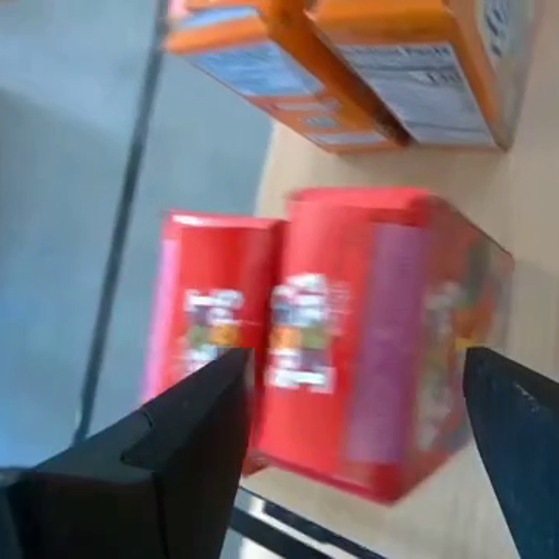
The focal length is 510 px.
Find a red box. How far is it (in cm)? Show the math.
Pixel: (390, 295)
Edges: (354, 493), (411, 188)
Apparent size = √((411 - 354)² + (493 - 188)²) = 310 px
Physical size ≈ 6.8 cm
Distance = focal length · physical size / apparent size = 510 · 6.8 / 310 = 11.2 cm
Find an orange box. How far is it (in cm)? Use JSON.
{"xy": [438, 52], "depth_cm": 14.0}
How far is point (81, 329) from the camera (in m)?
1.906
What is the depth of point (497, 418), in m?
0.090
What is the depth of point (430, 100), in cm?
17.7
